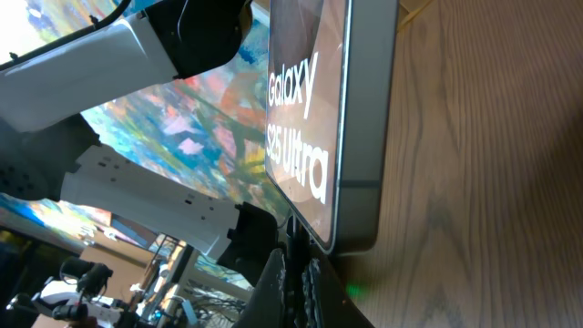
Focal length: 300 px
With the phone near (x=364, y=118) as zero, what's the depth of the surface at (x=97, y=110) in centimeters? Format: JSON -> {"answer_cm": 127.8}
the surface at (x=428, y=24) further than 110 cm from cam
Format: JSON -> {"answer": false}
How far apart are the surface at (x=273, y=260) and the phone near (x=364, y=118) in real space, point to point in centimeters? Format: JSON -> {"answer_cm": 5.2}
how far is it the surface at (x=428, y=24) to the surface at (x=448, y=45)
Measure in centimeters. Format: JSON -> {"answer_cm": 12.0}
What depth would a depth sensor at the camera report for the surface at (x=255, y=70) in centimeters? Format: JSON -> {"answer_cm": 90.9}
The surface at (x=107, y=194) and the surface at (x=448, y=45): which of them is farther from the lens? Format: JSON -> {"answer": "surface at (x=448, y=45)"}
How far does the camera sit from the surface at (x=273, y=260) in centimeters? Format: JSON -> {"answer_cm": 8.4}
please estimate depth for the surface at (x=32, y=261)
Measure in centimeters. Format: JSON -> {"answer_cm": 392.9}
